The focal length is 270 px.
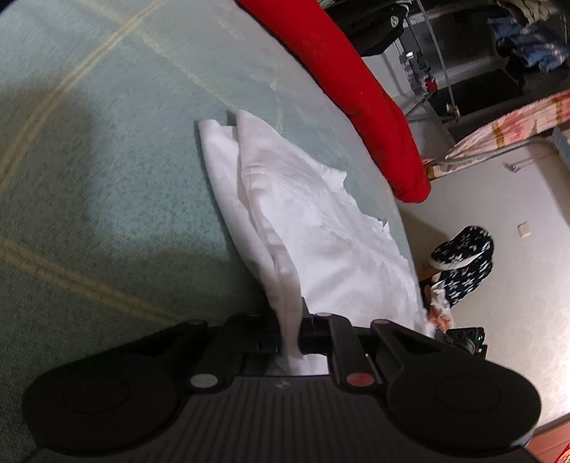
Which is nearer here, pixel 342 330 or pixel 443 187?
pixel 342 330

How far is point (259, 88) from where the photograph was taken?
0.614 feet

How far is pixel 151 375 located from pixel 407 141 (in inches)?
33.21

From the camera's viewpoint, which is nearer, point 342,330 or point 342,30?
point 342,330

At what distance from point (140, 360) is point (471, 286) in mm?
1572

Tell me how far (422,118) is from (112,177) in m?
2.585

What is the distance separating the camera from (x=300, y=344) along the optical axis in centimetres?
9.1

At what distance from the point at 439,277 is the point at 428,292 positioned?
0.316 ft

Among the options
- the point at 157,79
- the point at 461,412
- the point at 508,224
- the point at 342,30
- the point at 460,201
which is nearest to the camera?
the point at 461,412

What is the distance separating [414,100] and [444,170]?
0.957 meters

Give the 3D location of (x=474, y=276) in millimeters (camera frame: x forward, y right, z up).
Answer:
(1134, 1029, -191)

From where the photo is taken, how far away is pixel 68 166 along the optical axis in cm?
5.5

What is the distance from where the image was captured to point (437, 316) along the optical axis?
3.589 ft

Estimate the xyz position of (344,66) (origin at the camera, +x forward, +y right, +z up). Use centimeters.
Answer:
(41.0, 11.8, 32.9)

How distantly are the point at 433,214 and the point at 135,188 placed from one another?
6.338 ft

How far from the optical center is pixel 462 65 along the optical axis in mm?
1804

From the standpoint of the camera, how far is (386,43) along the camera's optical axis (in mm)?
1402

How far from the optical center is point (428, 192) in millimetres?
893

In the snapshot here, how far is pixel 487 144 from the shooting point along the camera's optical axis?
4.670ft

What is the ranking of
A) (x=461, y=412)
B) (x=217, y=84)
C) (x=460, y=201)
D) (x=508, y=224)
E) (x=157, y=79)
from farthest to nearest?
(x=460, y=201) > (x=508, y=224) > (x=217, y=84) > (x=157, y=79) > (x=461, y=412)

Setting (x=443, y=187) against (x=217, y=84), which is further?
(x=443, y=187)

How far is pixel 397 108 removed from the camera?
0.713 meters

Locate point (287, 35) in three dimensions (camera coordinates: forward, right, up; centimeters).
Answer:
(33.2, 0.9, 33.0)
